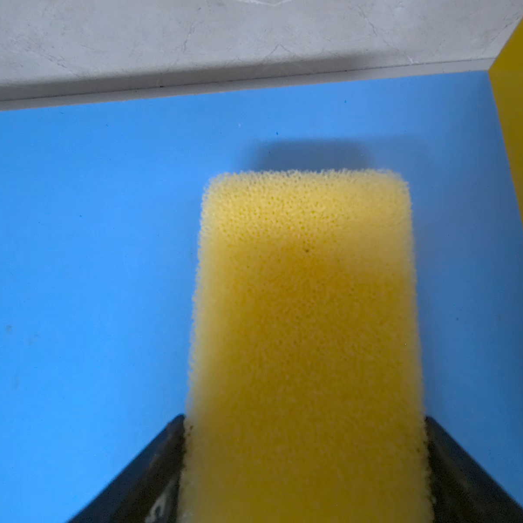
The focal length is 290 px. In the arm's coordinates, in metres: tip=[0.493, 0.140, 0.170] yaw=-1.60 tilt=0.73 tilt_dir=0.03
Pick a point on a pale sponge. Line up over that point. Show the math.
Pale sponge: at (284, 429)
Spot straight below the gripper: (301, 429)
Offset right in the picture ≈ -0.004 m
Offset up in the picture ≈ 0.004 m
Picture right, in the arm's axes = (cos(yaw), sin(yaw)) = (cos(-1.60), sin(-1.60)) = (-0.029, -1.000)
Picture up, in the arm's axes = (-sin(yaw), cos(yaw)) = (1.000, -0.029)
Move = offset right × picture right + offset up × picture up = -0.004 × (-0.029, -1.000) + 0.004 × (1.000, -0.029) = (0.004, 0.004) m
Goal = tip + move = (0.493, 0.140) + (0.004, 0.004) = (0.497, 0.144) m
Length of the move = √(0.004² + 0.004²) = 0.006 m
Lined up already (within 0.02 m)? 0.006 < 0.02, so yes
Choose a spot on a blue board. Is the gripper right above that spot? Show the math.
Blue board: at (51, 200)
Spot straight below the gripper: (301, 429)
Offset right in the picture ≈ -0.114 m
Offset up in the picture ≈ 0.085 m
Picture right, in the arm's axes = (cos(yaw), sin(yaw)) = (cos(-1.60), sin(-1.60)) = (-0.029, -1.000)
Picture up, in the arm's axes = (-sin(yaw), cos(yaw)) = (1.000, -0.029)
Move = offset right × picture right + offset up × picture up = -0.114 × (-0.029, -1.000) + 0.085 × (1.000, -0.029) = (0.088, 0.112) m
Goal = tip + move = (0.493, 0.140) + (0.088, 0.112) = (0.581, 0.252) m
Length of the move = √(0.088² + 0.112²) = 0.142 m
Lined up (within 0.02 m)? 0.142 ≥ 0.02, so no
